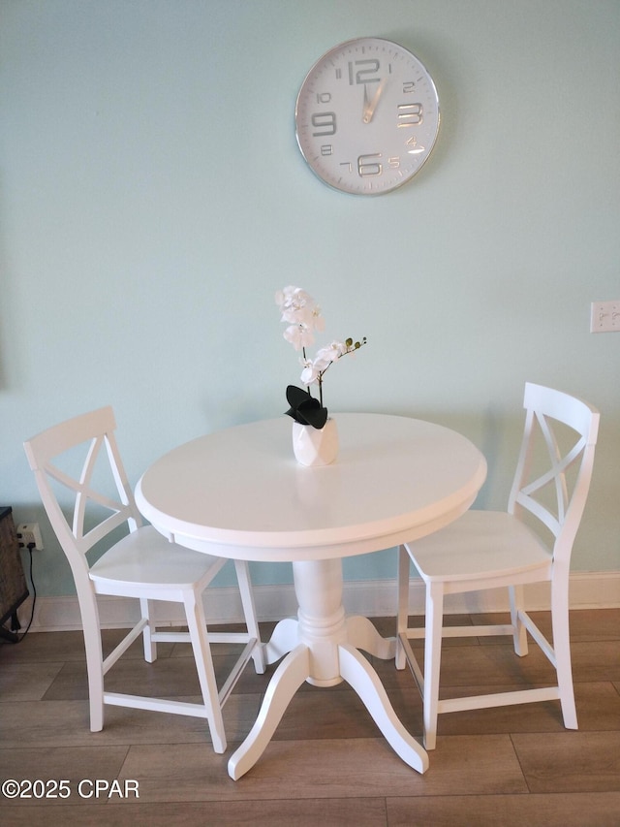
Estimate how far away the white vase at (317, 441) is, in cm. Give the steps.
Edges: (329, 418), (329, 464)
Actual span ~ 12.3 cm
Span in the image = 464 - 418 = 46 px
Focal length ~ 570 px
Distance = focal length * actual span / span in the image = 570 * 12.3 / 46 = 152.4 cm
